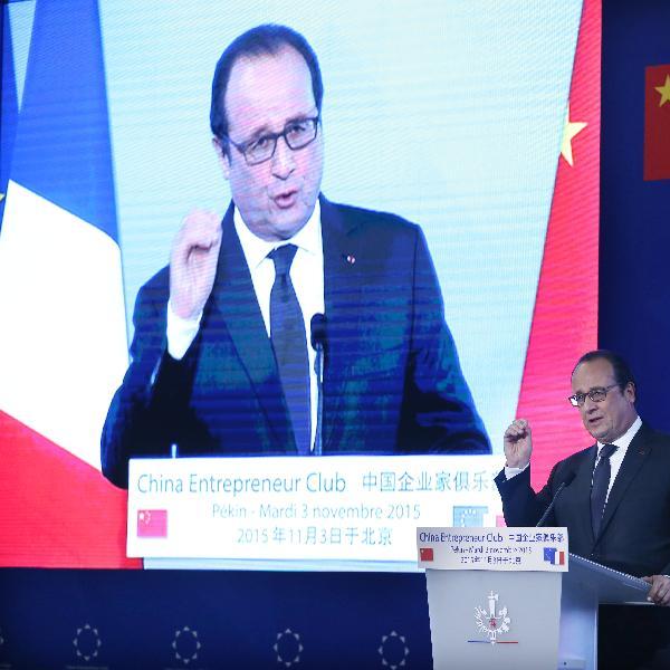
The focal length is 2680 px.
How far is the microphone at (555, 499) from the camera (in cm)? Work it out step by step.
Edge pixels: (569, 472), (546, 526)
Actual size parallel to the image plane: about 17.0 cm
Size in the image = sqrt((569 - 546)^2 + (526 - 472)^2) = 59 px
Depth = focal length * actual size / size in the image = 2680 * 17.0 / 59 = 772.2 cm
